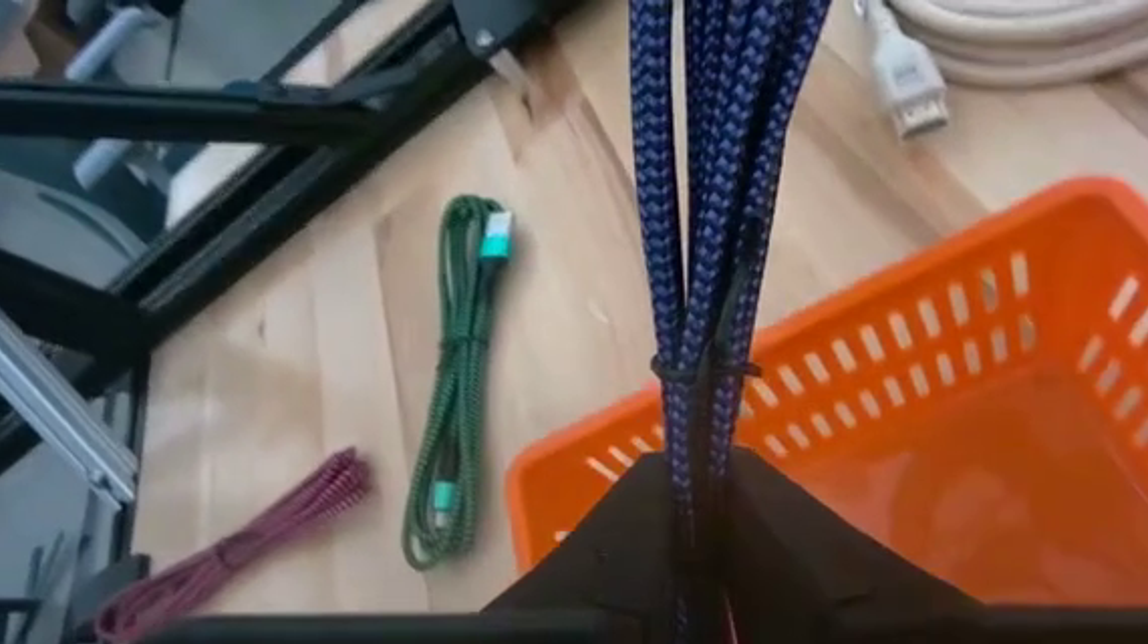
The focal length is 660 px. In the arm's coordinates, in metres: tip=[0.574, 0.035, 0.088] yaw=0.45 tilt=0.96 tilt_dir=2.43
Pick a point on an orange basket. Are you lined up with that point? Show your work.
Orange basket: pixel (1018, 401)
Where the gripper would land, going straight down: (836, 569)
Error right in the image ≈ 0.053 m
Error up in the image ≈ 0.037 m
Image right, in the arm's axes = (cos(yaw), sin(yaw)) = (cos(0.45), sin(0.45)) = (0.900, 0.435)
Image up, in the arm's axes = (-sin(yaw), cos(yaw)) = (-0.435, 0.900)
Move = error right * image right + error up * image up = 0.053 * (0.900, 0.435) + 0.037 * (-0.435, 0.900) = (0.032, 0.056) m
New position = tip + move = (0.574, 0.035) + (0.032, 0.056) = (0.606, 0.091) m
Length of the move = sqrt(0.032^2 + 0.056^2) = 0.064 m
Lined up (within 0.02 m)? 0.064 >= 0.02, so no
